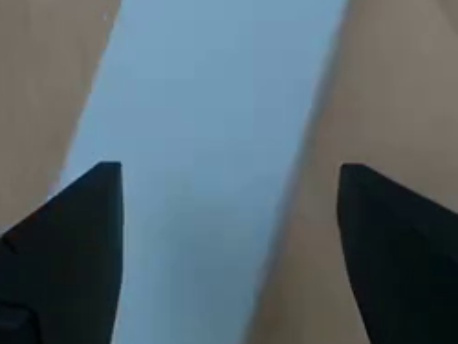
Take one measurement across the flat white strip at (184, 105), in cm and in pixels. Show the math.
Physical size ≈ 5.1 cm
Edge pixels: (95, 79), (302, 141)
Size in the image = sqrt((302 - 95)^2 + (141 - 79)^2) = 216 px
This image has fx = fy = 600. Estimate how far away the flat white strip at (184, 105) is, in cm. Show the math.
Distance from the camera = focal length * physical size / size in the image = 600 * 5.1 / 216 = 14.2 cm
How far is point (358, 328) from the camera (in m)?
0.12
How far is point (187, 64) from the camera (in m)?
0.14
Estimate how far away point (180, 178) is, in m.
0.14
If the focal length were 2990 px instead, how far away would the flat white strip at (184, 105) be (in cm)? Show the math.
Distance from the camera = focal length * physical size / size in the image = 2990 * 5.1 / 216 = 70.6 cm
